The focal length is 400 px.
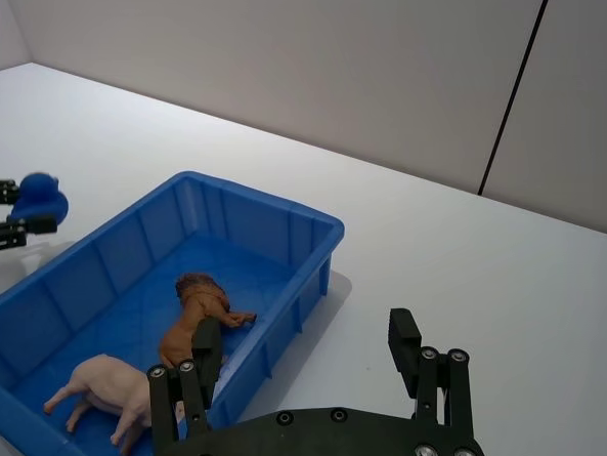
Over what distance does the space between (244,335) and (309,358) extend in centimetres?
5.7

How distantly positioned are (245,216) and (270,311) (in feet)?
0.45

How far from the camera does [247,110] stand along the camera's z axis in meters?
0.63

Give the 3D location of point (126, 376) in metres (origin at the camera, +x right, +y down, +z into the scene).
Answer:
(-0.116, 0.097, 0.260)

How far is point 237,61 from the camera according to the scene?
0.59 m

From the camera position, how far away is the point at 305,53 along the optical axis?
52.5cm

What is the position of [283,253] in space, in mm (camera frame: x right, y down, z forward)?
(-20, 25, 387)

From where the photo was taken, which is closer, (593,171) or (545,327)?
(545,327)

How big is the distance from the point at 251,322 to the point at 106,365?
0.374 feet

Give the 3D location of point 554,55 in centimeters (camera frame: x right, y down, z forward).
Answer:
(24.0, -16.5, 38.8)

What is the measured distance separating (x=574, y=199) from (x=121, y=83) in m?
0.75

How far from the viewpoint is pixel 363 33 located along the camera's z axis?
0.47m

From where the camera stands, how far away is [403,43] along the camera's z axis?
17.89 inches

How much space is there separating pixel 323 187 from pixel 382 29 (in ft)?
0.63

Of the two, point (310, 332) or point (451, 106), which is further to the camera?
point (451, 106)

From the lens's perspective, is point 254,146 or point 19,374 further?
point 254,146

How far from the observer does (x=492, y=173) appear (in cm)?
48.1

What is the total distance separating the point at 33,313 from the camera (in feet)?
0.95

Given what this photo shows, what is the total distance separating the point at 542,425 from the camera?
283 mm

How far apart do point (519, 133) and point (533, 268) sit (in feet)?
0.49

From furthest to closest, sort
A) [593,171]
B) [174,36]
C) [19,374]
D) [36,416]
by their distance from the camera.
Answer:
[174,36]
[593,171]
[19,374]
[36,416]

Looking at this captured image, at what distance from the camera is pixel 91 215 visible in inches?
18.24

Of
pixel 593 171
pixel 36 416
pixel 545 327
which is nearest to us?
pixel 36 416
